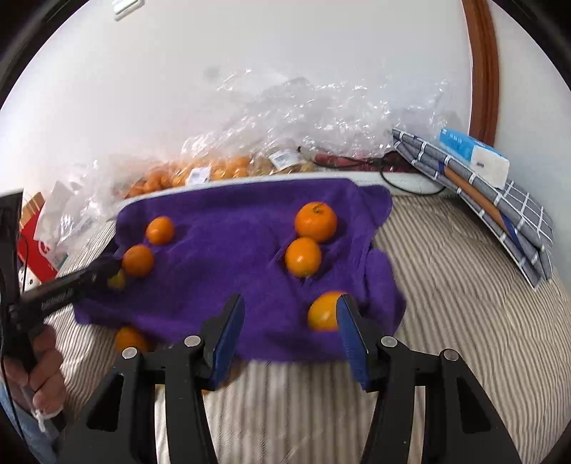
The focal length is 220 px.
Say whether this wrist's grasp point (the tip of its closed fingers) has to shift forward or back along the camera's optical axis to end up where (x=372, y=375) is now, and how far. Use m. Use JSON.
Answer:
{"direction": "back", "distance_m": 0.073}

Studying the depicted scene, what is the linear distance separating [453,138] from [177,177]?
0.53 meters

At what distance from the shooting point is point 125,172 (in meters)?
0.32

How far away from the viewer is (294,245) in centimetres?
19.4

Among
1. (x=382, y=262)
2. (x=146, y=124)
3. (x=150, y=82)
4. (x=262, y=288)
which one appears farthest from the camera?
(x=146, y=124)

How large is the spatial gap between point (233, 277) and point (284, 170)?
0.623 feet

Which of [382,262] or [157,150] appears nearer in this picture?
[382,262]

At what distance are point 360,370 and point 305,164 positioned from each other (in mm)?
321

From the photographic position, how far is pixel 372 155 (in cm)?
27.4

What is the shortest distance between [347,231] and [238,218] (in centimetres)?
13.9

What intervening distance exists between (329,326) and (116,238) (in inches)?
11.32

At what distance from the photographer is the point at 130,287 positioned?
0.682ft

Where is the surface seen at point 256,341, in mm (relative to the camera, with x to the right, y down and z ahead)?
(-21, 62, 129)

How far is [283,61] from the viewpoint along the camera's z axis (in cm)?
31.5

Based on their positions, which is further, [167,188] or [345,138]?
[167,188]

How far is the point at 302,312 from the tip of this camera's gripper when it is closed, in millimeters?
45

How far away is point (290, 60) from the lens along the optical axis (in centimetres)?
31.4

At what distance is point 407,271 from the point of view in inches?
7.66

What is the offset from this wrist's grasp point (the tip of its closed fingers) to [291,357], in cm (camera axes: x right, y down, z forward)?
(0.0, 4.1, 0.6)

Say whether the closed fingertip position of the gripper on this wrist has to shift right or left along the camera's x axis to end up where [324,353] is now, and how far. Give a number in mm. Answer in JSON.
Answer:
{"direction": "right", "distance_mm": 22}

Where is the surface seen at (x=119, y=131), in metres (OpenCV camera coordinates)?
(-0.421, -0.275, 0.371)

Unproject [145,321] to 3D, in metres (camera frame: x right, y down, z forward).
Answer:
(-0.116, 0.063, 0.140)

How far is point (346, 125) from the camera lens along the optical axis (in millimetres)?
337

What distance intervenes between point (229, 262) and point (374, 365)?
18.7cm

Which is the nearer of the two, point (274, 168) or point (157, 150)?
point (274, 168)

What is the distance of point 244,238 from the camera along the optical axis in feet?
0.81

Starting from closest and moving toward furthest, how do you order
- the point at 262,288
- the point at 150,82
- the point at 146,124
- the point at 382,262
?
the point at 382,262
the point at 262,288
the point at 150,82
the point at 146,124
